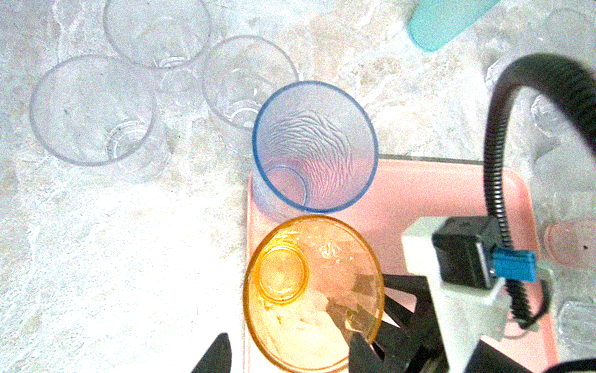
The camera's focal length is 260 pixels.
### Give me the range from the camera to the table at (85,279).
0.239 meters

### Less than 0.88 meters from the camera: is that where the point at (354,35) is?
Yes

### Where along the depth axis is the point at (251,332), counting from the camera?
0.137 meters

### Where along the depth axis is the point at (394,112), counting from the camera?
0.359 meters

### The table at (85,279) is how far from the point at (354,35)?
0.417 meters

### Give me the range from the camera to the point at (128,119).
0.273 meters

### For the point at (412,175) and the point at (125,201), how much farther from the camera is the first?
0.078 meters

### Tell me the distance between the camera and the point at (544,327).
0.333 meters

